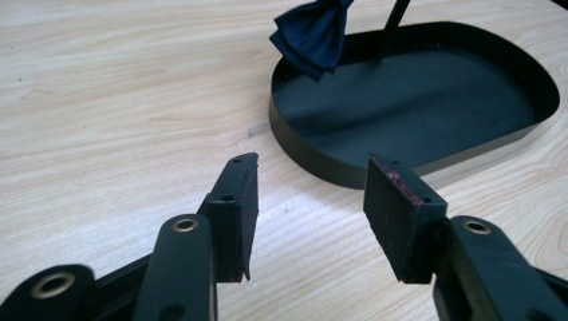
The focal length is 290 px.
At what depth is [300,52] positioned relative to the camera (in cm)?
20.4

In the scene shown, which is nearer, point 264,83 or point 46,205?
point 46,205

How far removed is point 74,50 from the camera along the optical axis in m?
0.27

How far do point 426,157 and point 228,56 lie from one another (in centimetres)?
21.1

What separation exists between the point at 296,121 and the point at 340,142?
0.139ft

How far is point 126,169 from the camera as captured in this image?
20.9cm

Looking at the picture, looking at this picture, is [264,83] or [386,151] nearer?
[386,151]

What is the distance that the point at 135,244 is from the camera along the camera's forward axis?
0.18 meters

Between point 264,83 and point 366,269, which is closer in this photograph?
point 366,269

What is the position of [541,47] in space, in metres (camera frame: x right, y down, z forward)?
(0.347, -0.153, 0.390)

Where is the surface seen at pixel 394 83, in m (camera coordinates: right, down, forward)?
(0.114, -0.080, 0.300)

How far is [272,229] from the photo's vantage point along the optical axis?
198 mm

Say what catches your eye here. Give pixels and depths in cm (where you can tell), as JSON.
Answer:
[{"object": "bow tie", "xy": [311, 34]}, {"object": "tray", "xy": [414, 100], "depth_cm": 28.9}]

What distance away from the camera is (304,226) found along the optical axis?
0.20 metres

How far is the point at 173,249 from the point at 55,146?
21.2 cm

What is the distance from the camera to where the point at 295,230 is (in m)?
0.20

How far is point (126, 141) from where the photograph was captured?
222 millimetres
